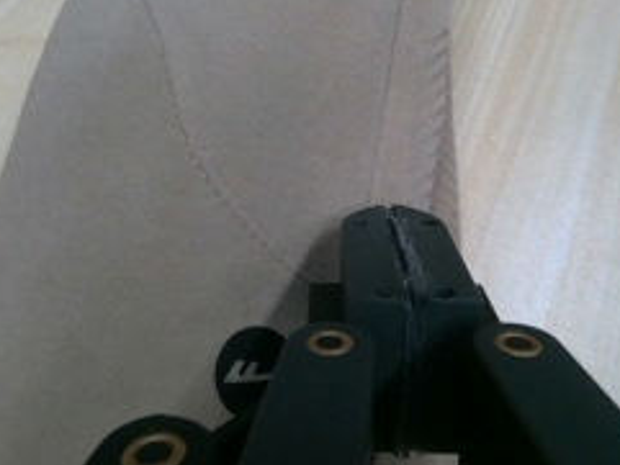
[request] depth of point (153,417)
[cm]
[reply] Around 6.3 centimetres
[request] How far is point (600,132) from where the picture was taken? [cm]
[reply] Around 14.3 centimetres
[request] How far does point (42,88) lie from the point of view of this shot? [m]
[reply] Around 0.135 metres
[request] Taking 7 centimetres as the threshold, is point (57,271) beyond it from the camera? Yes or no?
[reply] Yes
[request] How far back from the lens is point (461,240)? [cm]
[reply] Around 12.9 centimetres
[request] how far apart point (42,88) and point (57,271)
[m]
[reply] Around 0.058 metres
